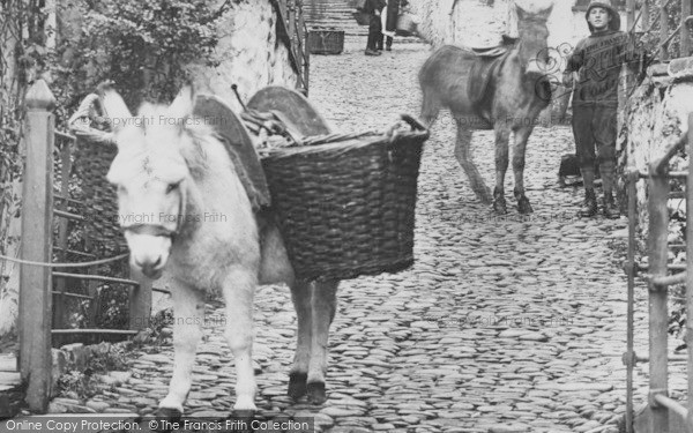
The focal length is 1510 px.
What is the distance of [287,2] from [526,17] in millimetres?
4850

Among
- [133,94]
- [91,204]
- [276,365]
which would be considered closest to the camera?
[91,204]

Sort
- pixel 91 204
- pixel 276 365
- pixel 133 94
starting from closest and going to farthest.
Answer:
pixel 91 204 → pixel 276 365 → pixel 133 94

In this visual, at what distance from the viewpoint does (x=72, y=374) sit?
8758 millimetres

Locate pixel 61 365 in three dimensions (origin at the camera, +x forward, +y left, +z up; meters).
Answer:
(8.66, 1.63, -0.85)

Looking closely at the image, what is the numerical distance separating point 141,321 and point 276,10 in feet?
25.5

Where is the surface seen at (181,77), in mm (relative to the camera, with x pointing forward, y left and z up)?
(13430, 1462, 1231)

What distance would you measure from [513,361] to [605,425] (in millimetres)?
2173

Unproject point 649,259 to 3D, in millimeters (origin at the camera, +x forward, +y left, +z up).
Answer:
(6930, -1389, -196)

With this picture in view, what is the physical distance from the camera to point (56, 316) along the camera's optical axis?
9.70 m

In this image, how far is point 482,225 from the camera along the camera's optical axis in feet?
52.0

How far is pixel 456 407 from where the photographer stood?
8633 millimetres

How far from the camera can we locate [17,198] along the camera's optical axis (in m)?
11.0

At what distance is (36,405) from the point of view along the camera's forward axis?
26.4 feet

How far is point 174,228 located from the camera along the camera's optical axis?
7.02 m

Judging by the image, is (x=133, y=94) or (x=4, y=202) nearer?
(x=4, y=202)

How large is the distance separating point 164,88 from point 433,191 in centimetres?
545

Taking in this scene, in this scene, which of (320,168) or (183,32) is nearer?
(320,168)

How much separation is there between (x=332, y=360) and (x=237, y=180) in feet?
8.15

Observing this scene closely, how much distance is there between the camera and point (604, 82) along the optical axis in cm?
1571

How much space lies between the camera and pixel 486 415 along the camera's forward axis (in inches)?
331

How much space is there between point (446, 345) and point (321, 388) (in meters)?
2.18
